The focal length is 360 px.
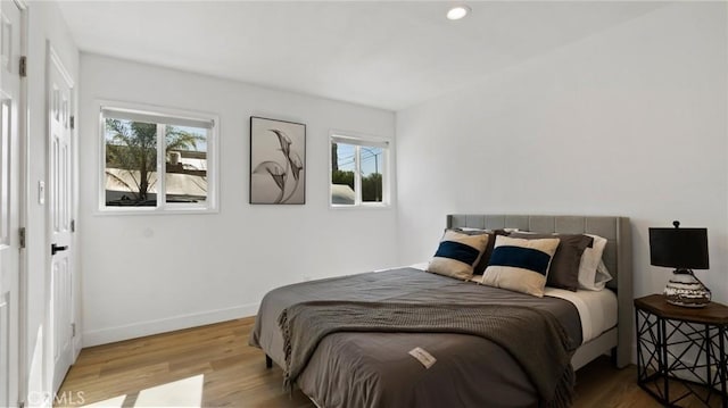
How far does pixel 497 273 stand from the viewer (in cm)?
264

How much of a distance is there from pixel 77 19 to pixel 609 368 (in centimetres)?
454

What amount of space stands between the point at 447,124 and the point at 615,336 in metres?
2.63

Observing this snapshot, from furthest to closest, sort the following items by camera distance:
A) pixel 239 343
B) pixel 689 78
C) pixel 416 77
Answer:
pixel 416 77 → pixel 239 343 → pixel 689 78

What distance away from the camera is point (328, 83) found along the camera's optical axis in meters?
3.85

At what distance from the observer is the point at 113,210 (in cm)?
316

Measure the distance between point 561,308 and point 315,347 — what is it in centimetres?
150

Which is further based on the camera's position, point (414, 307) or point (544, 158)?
point (544, 158)

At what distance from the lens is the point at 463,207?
4004mm

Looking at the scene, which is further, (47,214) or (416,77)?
(416,77)

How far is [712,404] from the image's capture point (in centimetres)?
211

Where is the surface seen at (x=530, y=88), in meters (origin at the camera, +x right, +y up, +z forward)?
(1.56, 1.09, 3.34)

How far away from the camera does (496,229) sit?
11.6ft

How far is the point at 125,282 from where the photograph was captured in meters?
3.19

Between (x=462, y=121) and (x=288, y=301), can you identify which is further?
(x=462, y=121)

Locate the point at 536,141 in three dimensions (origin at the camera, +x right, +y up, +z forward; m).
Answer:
(1.60, 0.58, 3.31)

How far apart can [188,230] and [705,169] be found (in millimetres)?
4151

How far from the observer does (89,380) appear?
2.43 meters

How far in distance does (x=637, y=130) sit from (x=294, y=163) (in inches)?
126

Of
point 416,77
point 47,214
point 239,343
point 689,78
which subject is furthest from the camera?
point 416,77

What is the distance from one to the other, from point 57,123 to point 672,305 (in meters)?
4.00

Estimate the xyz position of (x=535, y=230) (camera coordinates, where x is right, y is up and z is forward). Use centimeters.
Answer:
(153, -23, 320)

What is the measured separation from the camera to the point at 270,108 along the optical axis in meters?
3.97
